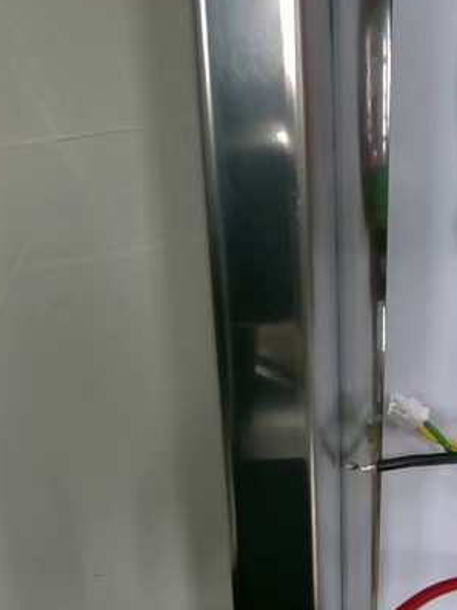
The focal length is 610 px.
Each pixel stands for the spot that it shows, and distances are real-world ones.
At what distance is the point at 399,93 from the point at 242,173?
40 mm

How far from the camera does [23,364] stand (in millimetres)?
104

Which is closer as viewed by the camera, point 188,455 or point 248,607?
point 248,607

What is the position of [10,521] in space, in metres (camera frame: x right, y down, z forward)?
(-0.041, 0.040, 0.110)

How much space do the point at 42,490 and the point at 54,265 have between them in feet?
0.135

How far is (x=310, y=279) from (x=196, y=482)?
0.054 metres

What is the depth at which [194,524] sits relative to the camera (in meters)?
0.109

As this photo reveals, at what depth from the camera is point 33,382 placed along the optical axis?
0.105 meters

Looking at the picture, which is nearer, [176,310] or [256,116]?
[256,116]

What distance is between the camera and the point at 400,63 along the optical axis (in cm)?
9.3

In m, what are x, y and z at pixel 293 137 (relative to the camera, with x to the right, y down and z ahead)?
(0.007, -0.017, 0.066)

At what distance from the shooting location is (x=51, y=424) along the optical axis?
4.18 inches

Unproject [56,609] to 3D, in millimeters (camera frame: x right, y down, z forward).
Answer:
(-34, 60, 113)

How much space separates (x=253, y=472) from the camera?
0.237 feet

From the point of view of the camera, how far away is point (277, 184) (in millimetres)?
67

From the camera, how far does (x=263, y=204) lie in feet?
0.220

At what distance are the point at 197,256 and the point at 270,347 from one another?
0.112 ft

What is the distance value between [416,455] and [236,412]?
4.6 centimetres

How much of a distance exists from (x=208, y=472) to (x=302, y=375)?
4.4 cm

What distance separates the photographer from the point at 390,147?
95 millimetres
